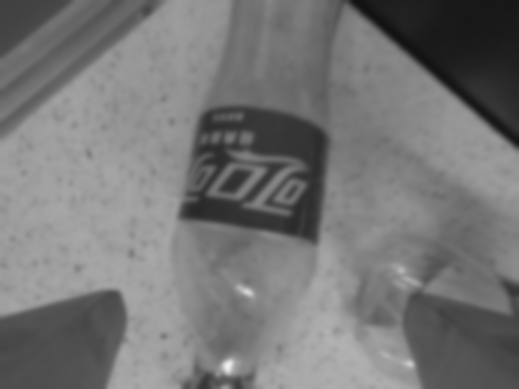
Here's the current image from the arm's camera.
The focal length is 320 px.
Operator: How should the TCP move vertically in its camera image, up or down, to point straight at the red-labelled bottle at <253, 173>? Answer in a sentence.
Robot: Going by the hand-eye camera, the hand must shift toward the red-labelled bottle at <253, 173> up.
